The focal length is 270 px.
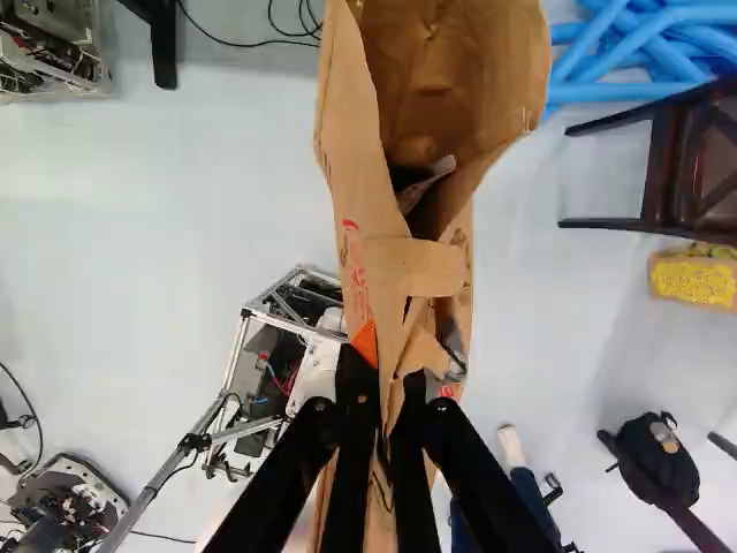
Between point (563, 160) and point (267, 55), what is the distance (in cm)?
120.2

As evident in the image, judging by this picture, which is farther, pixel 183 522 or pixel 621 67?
pixel 183 522

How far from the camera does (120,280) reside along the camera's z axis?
1.224 metres

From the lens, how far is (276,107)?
1038mm

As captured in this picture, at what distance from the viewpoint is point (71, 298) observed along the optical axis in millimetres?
1248

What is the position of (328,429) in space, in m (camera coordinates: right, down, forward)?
(-0.023, 0.062, 0.121)

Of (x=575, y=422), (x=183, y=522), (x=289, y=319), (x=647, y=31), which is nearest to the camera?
(x=289, y=319)

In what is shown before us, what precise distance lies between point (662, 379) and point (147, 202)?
2585 mm

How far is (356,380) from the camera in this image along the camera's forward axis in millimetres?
134

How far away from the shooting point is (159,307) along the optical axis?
125.9 cm

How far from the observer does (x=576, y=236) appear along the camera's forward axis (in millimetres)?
1174

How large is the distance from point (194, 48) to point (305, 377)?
1.255m

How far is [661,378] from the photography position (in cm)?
138.4

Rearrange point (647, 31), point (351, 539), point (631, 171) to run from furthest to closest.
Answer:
point (631, 171) > point (647, 31) > point (351, 539)

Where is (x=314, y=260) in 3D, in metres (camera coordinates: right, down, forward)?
(-0.287, -0.119, 1.202)

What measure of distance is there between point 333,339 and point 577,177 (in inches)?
45.94

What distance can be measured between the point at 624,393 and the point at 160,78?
98.80 inches

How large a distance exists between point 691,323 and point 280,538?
1958 mm

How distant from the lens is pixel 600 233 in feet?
3.836

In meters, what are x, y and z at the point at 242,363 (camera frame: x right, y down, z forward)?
(-0.386, 0.210, 0.764)

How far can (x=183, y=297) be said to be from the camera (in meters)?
1.247

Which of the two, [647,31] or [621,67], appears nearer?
[647,31]
